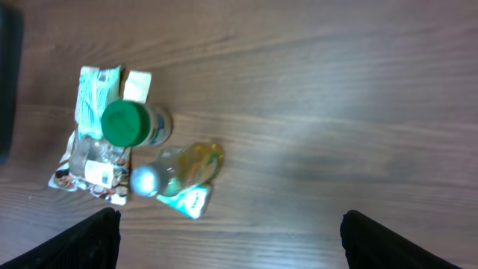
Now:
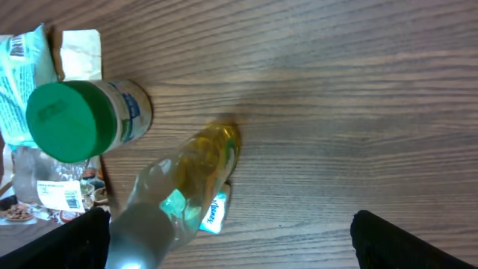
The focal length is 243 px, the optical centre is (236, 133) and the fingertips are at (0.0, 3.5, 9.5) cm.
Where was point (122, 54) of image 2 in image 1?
[162, 91]
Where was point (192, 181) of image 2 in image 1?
[185, 163]
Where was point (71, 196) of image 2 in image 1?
[105, 175]
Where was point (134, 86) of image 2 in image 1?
[165, 111]
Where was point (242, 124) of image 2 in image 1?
[226, 147]
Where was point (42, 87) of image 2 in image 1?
[115, 101]
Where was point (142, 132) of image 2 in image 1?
[162, 140]
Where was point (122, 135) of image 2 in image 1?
[150, 138]
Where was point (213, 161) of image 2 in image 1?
[199, 158]
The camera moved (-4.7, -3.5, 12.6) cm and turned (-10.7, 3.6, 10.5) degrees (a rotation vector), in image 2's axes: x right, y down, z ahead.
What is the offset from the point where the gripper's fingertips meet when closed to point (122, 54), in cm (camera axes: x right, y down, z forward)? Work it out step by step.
Same point in image 1: (162, 91)
Lens distortion: small
With the camera's turn undone = (162, 91) rotated by (10.7, -3.6, -10.5) degrees = (130, 58)
Disparity in x = 130 − 122 = 8 px, too small to triangulate
Depth ≈ 25.6 cm
Right of the camera = (x − centre x) × depth / focal length = (122 − 236) × 25.6 / 243 = -12.0 cm
Down from the camera = (y − centre y) × depth / focal length = (54 − 133) × 25.6 / 243 = -8.3 cm
Offset = (right, down, depth) − fingertips = (-12.0, -8.3, 25.6) − (0.0, 3.5, 9.5) = (-12.0, -11.8, 16.1) cm
Would closing now pinch that exact spot? no
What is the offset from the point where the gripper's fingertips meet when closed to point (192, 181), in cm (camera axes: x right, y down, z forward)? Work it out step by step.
Same point in image 1: (185, 163)
Lens distortion: small
With the camera's turn undone = (185, 163) rotated by (10.7, -3.6, -10.5) degrees = (172, 128)
Disparity in y = 128 − 181 = -53 px
Pixels from centre = 128 − 133 = -5 px
Depth = (focal length × move down − pixels from centre × move ahead) / disparity = (243 × (-3.5) − (-5) × 12.6) / (-53) = (-850.5 − (-63)) / (-53) = -787.5 / (-53) = 14.9 cm
Right of the camera = (x − centre x) × depth / focal length = (192 − 236) × 14.9 / 243 = -2.7 cm
Down from the camera = (y − centre y) × depth / focal length = (181 − 133) × 14.9 / 243 = 2.9 cm
Offset = (right, down, depth) − fingertips = (-2.7, 2.9, 14.9) − (0.0, 3.5, 9.5) = (-2.7, -0.6, 5.4) cm
Would closing now pinch that exact spot? no
